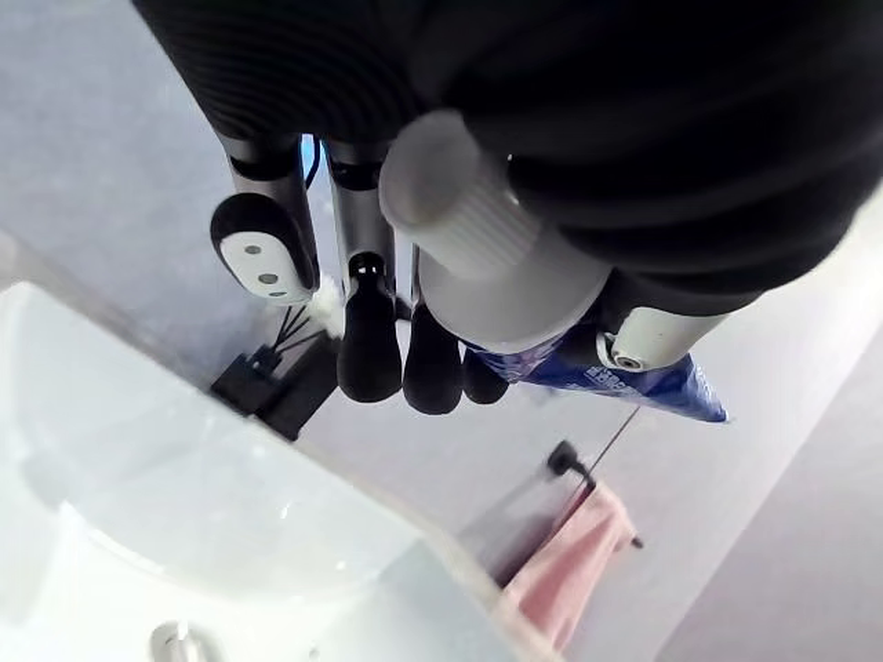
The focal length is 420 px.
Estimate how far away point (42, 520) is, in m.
0.235
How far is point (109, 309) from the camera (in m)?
0.335
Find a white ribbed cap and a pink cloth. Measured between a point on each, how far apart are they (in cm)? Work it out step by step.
White ribbed cap: pixel (446, 196), depth ≈ 6.1 cm
Pink cloth: pixel (574, 550), depth ≈ 70.0 cm
Offset in the image plane ≈ 42.5 cm
Depth offset = 70.0 - 6.1 = 63.9 cm
Total distance = √(offset in the image plane² + depth offset²) = √(42.5² + 63.9²) = 76.7 cm
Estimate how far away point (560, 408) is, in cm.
63.5
